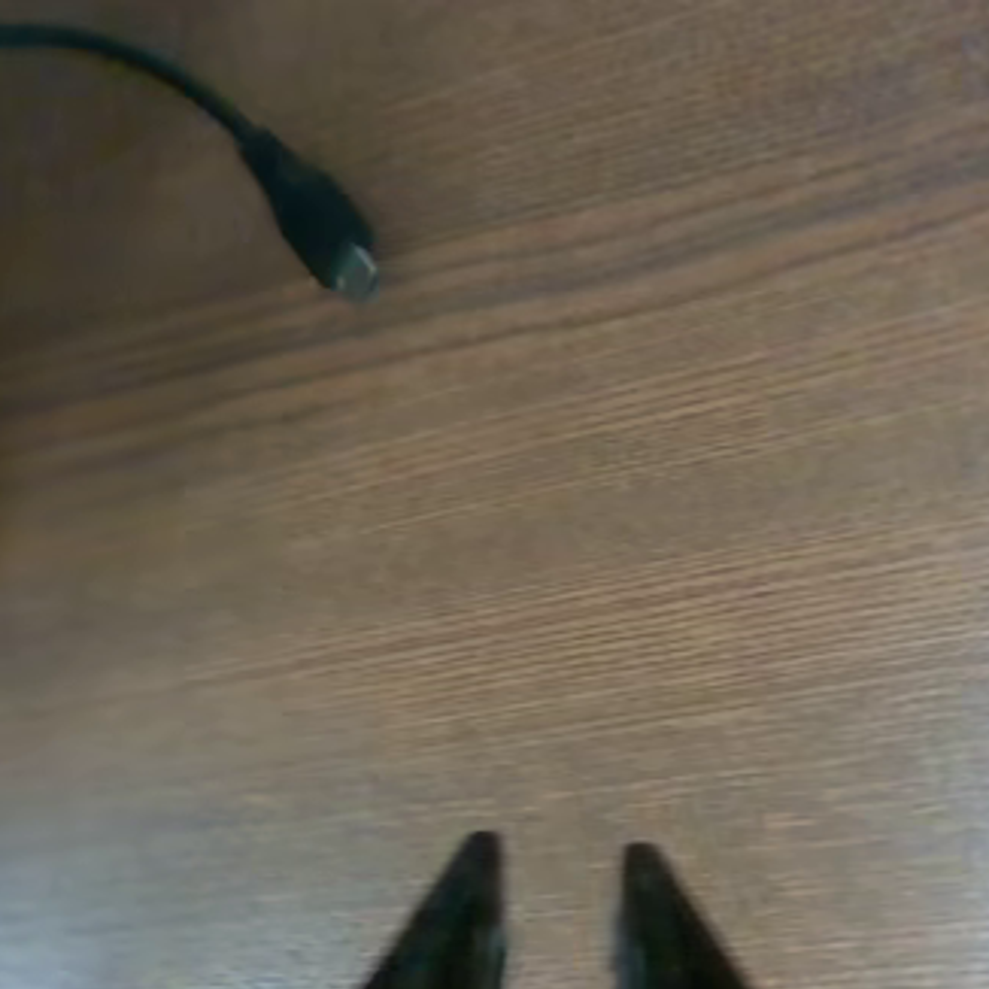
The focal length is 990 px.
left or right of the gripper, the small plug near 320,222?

left

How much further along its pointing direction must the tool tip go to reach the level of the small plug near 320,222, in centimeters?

19.3

